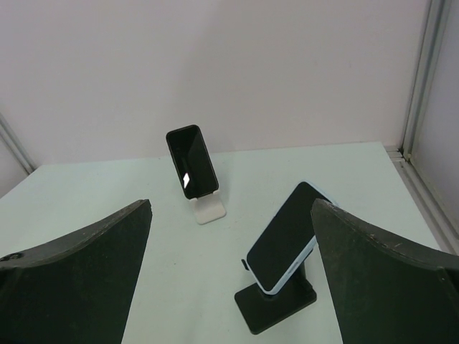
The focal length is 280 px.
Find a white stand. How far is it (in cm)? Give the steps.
Pixel: (208, 208)
Edges: (194, 212), (222, 203)
Size in the image = sqrt((222 - 194)^2 + (212 - 203)^2) = 29 px
Real size ≈ 6.5 cm
Depth = focal length * real size / size in the image = 280 * 6.5 / 29 = 62.8 cm
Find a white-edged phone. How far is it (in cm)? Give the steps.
Pixel: (287, 240)
Edges: (256, 282), (323, 192)
Size in the image = sqrt((323 - 256)^2 + (282 - 192)^2) = 112 px
Real size ≈ 15.1 cm
Depth = focal length * real size / size in the image = 280 * 15.1 / 112 = 37.8 cm
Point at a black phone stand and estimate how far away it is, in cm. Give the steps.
Pixel: (262, 309)
Edges: (243, 315), (308, 282)
Size in the image = sqrt((308 - 243)^2 + (315 - 282)^2) = 73 px
Real size ≈ 11.1 cm
Depth = focal length * real size / size in the image = 280 * 11.1 / 73 = 42.6 cm
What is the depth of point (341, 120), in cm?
71.1
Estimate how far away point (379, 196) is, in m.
0.57
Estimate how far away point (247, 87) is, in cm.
69.8
